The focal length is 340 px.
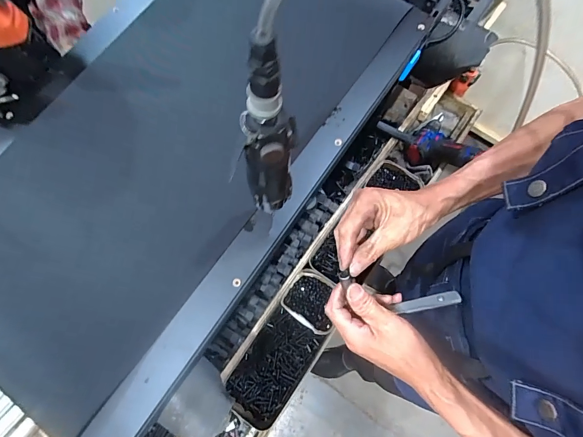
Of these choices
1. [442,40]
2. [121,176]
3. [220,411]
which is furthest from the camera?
[442,40]

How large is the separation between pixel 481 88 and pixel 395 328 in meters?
1.23

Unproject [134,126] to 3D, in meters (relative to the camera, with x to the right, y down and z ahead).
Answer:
(-0.257, -0.149, 0.556)

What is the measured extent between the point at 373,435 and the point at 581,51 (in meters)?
1.34

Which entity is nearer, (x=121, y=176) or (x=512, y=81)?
(x=121, y=176)

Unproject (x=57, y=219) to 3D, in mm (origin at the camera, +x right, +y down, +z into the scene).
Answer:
(-357, 1, 516)

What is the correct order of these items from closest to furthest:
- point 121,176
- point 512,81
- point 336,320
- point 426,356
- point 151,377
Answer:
point 426,356 < point 336,320 < point 151,377 < point 121,176 < point 512,81

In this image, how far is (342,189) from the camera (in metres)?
0.91

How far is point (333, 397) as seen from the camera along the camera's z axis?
1.26 metres

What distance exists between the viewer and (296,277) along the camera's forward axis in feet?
2.42

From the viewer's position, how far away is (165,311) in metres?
0.54

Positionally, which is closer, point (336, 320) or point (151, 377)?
point (336, 320)

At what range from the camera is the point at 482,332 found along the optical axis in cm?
36.0

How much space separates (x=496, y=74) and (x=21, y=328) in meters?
1.48

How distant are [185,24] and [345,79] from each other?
390 millimetres

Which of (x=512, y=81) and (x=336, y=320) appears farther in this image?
(x=512, y=81)

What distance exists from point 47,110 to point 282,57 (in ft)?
1.54

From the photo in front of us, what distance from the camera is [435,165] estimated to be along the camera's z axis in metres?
0.89

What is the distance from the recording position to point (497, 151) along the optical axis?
0.41 meters

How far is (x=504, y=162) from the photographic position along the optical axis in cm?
39.4

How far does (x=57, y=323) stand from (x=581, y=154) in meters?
0.63

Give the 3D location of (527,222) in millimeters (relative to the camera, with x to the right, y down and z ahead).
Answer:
(204, 3, 299)

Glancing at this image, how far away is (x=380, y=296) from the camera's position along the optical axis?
423mm
